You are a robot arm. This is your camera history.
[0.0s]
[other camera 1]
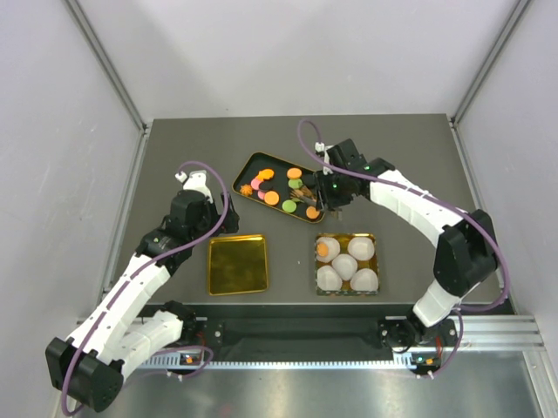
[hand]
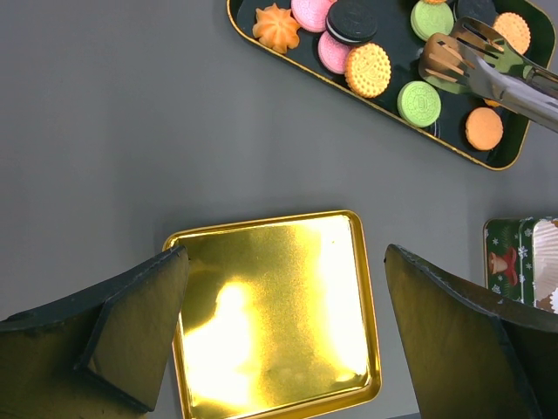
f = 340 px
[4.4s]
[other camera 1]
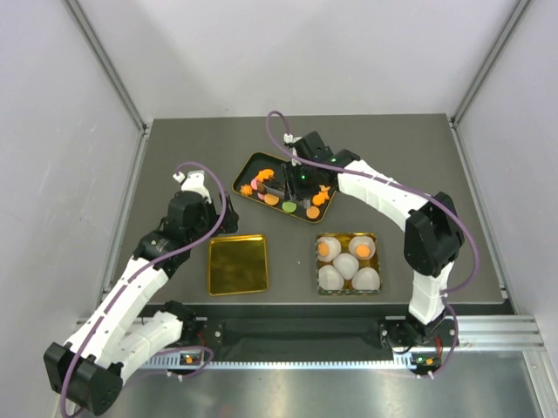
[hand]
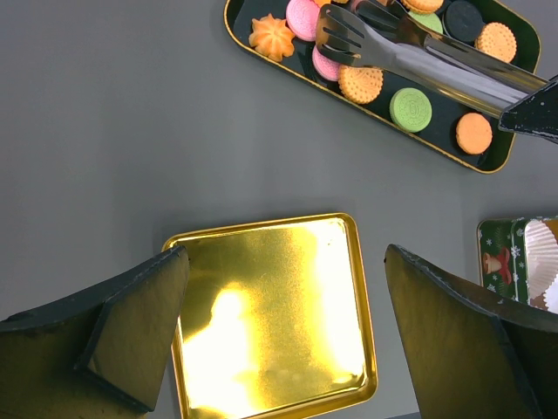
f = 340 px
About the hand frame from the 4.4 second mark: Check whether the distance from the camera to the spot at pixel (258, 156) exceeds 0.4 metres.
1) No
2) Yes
1
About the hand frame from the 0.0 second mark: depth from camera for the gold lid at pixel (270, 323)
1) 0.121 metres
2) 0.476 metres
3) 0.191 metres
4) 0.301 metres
4
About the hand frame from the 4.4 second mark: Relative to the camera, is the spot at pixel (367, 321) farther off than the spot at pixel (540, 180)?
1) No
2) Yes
1
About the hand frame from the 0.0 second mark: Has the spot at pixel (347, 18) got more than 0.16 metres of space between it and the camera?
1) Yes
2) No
1
